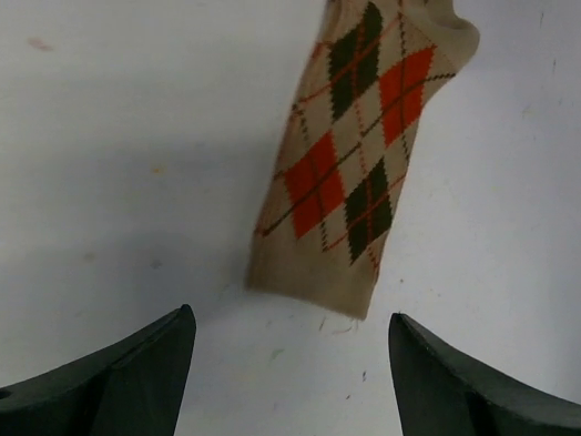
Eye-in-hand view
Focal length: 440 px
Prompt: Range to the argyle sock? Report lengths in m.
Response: 0.219 metres

